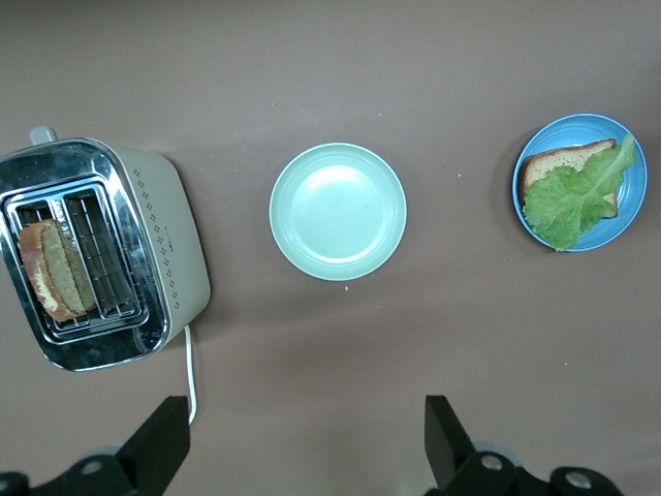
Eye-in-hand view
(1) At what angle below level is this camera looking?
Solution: roughly 82 deg
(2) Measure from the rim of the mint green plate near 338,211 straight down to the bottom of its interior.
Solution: roughly 0.015 m
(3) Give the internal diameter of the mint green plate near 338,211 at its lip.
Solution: roughly 0.183 m
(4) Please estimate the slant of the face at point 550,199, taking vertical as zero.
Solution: roughly 70 deg
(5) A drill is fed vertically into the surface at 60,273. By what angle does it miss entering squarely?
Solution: roughly 88 deg
